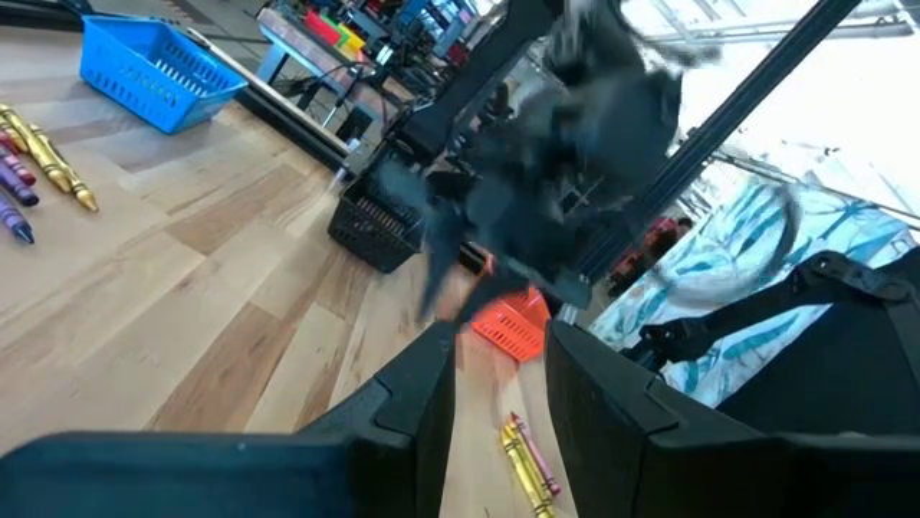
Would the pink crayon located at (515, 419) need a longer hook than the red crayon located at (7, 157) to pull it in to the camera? yes
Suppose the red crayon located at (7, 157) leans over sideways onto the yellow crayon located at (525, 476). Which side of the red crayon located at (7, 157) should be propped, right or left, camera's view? right
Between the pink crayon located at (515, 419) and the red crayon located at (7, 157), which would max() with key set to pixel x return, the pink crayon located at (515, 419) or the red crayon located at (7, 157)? the pink crayon
